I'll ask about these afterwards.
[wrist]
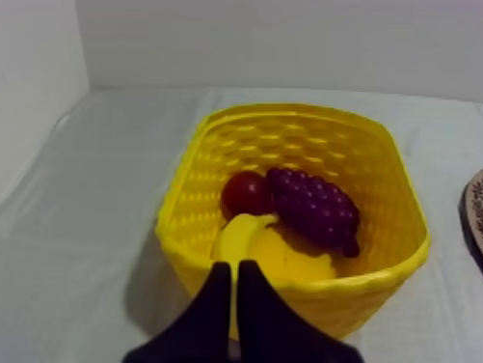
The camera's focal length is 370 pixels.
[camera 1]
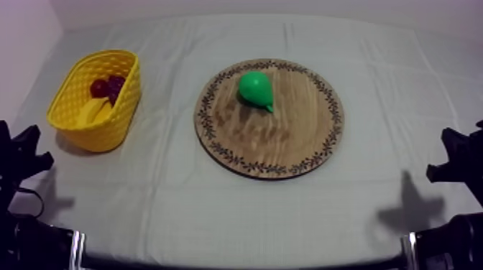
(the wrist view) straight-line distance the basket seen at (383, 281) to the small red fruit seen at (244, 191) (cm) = 19.6
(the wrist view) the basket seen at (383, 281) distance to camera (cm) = 20.5
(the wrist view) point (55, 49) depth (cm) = 57.0
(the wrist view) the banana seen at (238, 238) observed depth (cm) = 33.9
